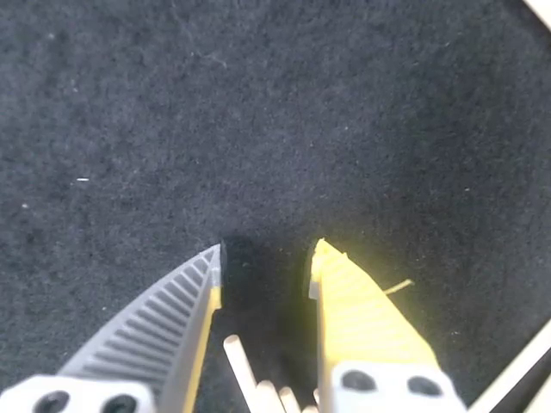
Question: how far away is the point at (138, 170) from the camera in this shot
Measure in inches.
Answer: around 4.5 in

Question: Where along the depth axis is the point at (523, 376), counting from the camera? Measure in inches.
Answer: around 5.9 in

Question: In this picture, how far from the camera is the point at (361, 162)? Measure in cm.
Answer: around 12.1 cm

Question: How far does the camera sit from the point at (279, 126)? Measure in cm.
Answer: around 11.5 cm

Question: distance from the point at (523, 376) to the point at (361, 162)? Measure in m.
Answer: around 0.109 m

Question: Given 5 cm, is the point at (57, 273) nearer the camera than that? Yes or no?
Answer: no

